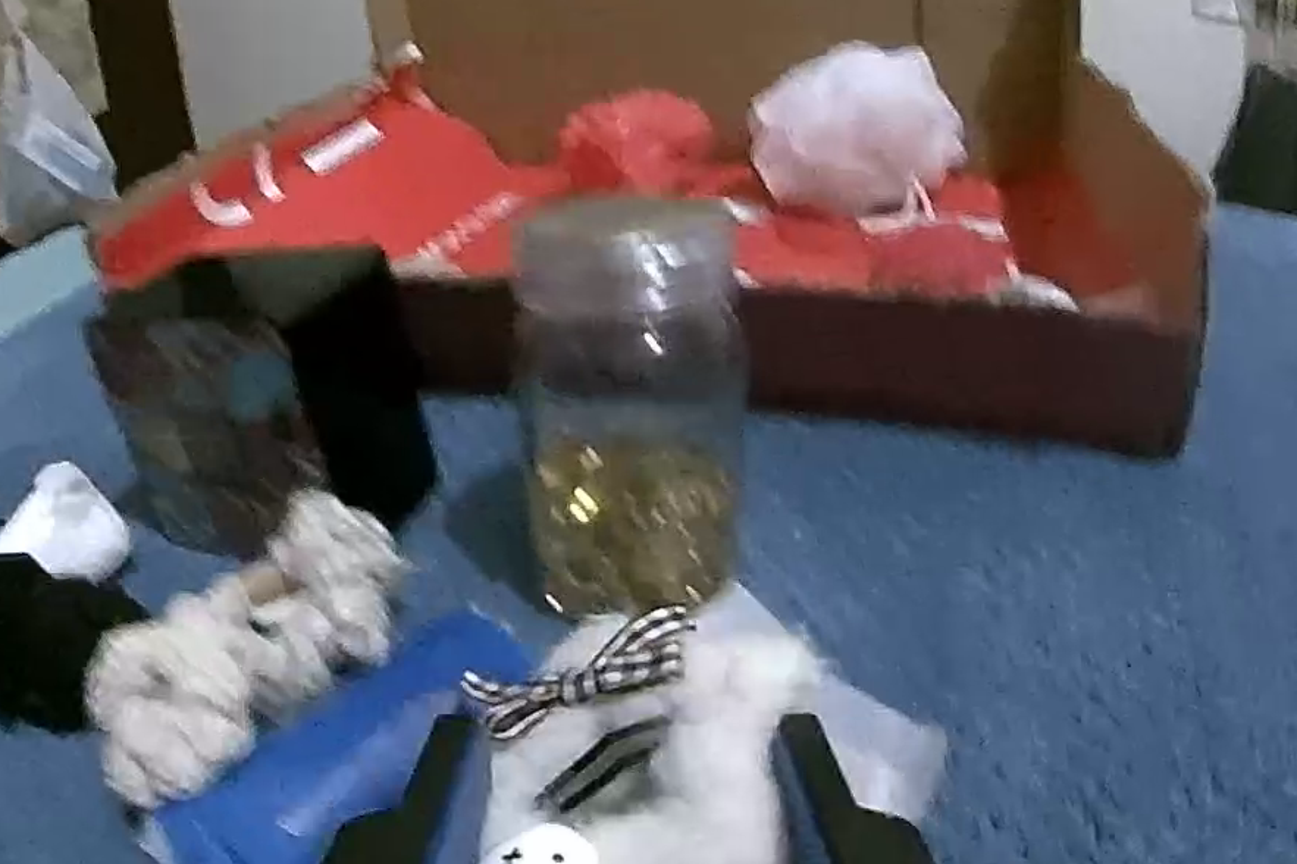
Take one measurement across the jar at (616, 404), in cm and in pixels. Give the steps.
Physical size ≈ 4.0 cm
Opposite edges: (524, 412), (745, 394)
Size in pixels = √((745 - 524)² + (412 - 394)²) = 222 px
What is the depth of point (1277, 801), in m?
0.12
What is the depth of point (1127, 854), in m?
0.12
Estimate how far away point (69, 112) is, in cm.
108.5
